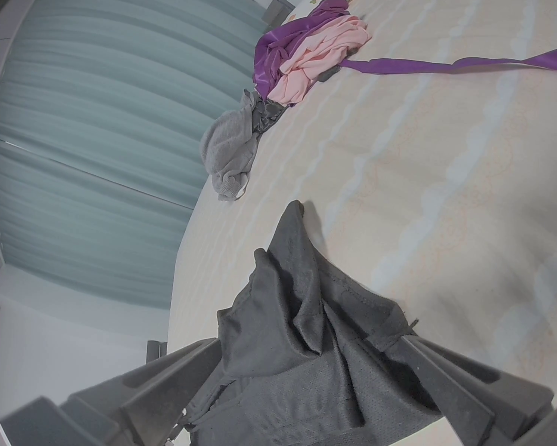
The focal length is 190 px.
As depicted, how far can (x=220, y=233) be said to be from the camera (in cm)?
47.2

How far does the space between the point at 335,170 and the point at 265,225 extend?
0.425 feet

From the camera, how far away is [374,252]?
12.2 cm

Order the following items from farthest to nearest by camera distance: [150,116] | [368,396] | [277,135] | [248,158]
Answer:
[150,116]
[248,158]
[277,135]
[368,396]

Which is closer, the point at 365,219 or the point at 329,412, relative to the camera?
the point at 329,412

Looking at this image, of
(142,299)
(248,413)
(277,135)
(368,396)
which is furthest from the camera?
(142,299)

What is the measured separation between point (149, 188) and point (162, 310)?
67.34 inches

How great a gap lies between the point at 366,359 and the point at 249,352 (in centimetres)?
13.6

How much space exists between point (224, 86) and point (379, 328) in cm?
165.0

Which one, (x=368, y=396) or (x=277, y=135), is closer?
(x=368, y=396)

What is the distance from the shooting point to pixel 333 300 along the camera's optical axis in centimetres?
12.9

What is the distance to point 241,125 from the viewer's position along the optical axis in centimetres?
45.8

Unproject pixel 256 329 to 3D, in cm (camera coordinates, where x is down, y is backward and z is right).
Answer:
(10.9, -18.2, -2.6)

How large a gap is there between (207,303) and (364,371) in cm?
40.0

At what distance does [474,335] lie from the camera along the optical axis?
0.053 m

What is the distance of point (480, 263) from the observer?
6.4cm

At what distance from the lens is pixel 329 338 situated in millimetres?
113

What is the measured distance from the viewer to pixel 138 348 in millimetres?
1747

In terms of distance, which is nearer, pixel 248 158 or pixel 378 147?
pixel 378 147

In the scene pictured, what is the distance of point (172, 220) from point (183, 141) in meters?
0.712

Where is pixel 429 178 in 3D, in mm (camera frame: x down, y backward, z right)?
(-32, -103, 98)

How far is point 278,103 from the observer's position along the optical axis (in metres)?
0.418

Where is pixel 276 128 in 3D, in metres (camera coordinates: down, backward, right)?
(-0.202, -0.401, -0.007)
